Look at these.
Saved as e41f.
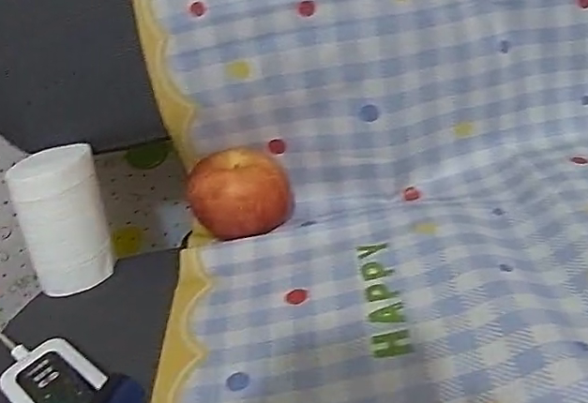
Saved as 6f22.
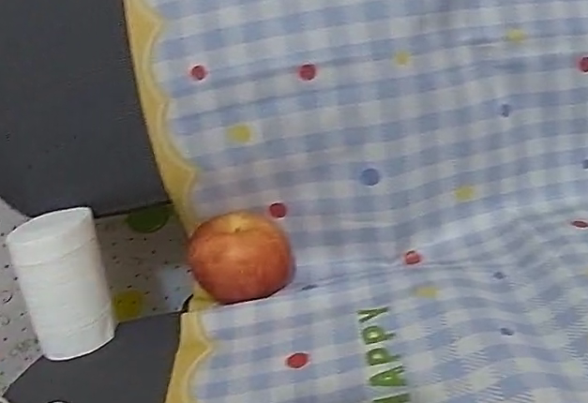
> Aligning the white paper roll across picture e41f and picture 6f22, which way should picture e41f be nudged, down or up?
down
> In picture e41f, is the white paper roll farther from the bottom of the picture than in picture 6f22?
yes
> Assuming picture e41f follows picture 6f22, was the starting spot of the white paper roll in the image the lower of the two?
yes
